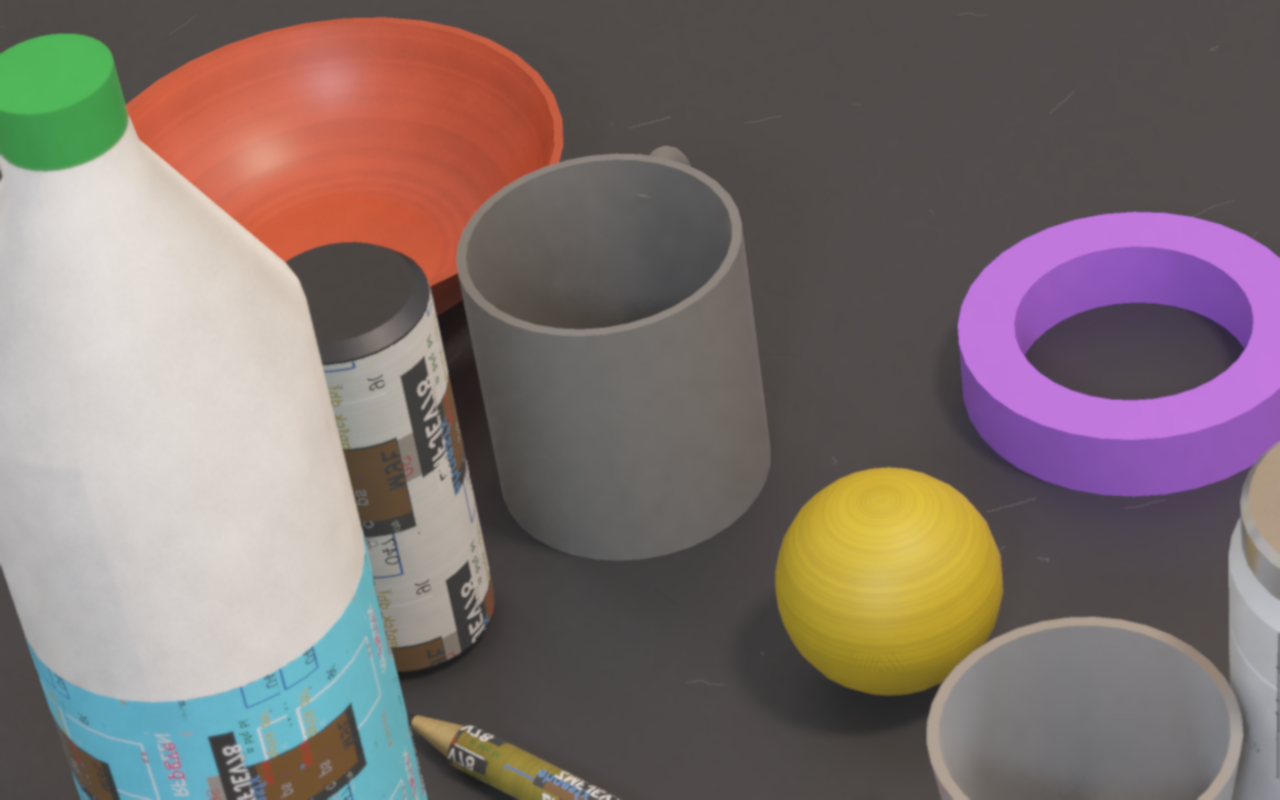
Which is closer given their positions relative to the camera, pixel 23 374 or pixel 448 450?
pixel 23 374

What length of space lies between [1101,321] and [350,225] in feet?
0.89

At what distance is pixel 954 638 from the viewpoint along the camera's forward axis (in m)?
0.96

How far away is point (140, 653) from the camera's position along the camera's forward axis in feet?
2.63

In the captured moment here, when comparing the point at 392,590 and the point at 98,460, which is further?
the point at 392,590

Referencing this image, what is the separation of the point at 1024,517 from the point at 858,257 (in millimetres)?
143

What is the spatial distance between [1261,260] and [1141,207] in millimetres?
75

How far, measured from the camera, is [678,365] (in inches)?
39.66

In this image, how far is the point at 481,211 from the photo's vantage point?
3.422ft

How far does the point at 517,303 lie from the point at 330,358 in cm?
14.4

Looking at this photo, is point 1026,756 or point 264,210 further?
point 264,210

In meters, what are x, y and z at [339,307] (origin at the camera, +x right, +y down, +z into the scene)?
(-0.085, -0.026, 0.951)

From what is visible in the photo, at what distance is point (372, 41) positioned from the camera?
1.21 meters

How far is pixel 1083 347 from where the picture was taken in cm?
110.3

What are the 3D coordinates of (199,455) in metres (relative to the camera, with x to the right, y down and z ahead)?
(-0.101, 0.013, 0.765)

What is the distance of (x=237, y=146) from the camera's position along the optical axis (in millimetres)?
1210

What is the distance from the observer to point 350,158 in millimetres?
1214
